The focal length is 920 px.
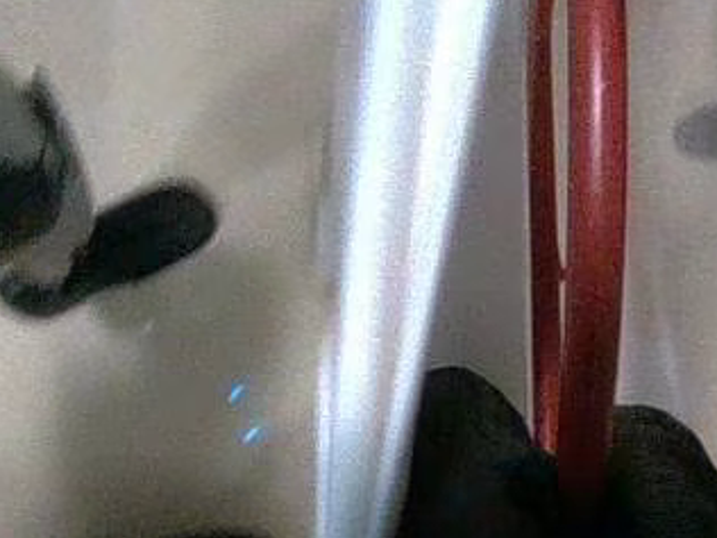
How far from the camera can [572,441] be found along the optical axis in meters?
0.071

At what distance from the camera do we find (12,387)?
0.743m

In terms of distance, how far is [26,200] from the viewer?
1.481 feet

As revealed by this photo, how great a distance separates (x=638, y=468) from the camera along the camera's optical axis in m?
0.070

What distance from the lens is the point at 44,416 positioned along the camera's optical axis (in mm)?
739

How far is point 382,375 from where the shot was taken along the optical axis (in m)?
0.069

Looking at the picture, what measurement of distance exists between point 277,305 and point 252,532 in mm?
179

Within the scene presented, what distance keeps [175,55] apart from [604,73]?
0.737 metres

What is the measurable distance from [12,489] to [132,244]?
0.738 feet

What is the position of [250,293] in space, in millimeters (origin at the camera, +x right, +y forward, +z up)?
(-84, 741, -22)

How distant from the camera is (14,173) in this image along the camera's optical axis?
447 mm

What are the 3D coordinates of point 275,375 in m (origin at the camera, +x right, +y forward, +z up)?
(-0.065, 0.731, -0.086)

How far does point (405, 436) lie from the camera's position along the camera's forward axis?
68 millimetres

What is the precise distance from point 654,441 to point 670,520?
0.010 metres
